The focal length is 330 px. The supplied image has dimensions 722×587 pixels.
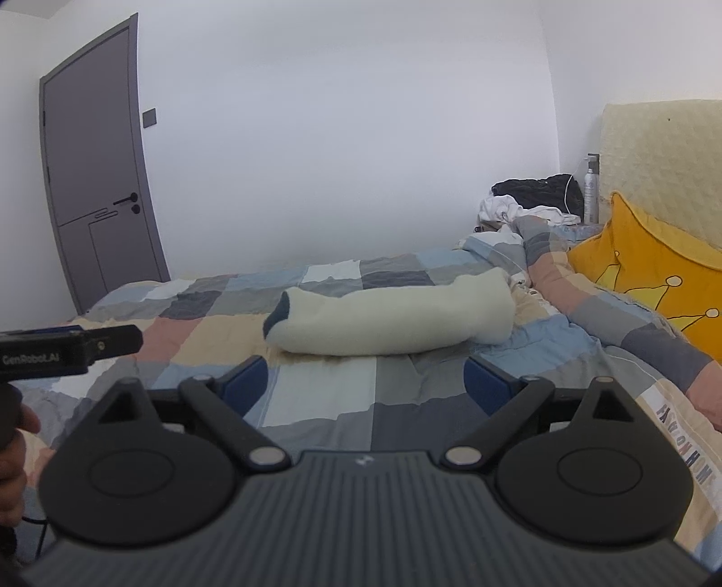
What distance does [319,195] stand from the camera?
143.8 cm

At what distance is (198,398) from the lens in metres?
0.075

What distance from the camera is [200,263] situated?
1563 millimetres

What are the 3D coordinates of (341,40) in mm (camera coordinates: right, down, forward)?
(-119, -1043, 1191)

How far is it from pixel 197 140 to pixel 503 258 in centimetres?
140.6

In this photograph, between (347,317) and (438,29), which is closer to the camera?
(347,317)

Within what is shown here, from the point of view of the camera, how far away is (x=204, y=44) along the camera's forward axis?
1165 millimetres

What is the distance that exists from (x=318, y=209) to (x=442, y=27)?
1025 millimetres

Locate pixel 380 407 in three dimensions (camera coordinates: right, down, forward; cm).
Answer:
(1.6, 17.1, 42.7)

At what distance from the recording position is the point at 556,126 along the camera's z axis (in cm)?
128.1

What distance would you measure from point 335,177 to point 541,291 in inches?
40.73

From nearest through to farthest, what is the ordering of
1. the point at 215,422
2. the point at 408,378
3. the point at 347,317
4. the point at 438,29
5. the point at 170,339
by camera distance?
the point at 215,422, the point at 408,378, the point at 347,317, the point at 170,339, the point at 438,29

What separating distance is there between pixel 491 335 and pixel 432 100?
116.5 centimetres

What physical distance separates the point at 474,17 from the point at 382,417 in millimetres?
1623

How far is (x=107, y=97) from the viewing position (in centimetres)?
122.5

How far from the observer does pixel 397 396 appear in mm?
447

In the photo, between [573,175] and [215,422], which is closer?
[215,422]

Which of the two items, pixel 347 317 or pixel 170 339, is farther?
pixel 170 339

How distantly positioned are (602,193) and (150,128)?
1.961m

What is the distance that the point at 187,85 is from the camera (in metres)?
1.239

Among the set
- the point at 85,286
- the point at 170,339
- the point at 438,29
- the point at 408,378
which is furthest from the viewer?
the point at 85,286

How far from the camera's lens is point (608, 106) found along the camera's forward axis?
30.66 inches

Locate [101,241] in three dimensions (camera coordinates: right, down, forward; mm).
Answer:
(-1586, -227, 1521)
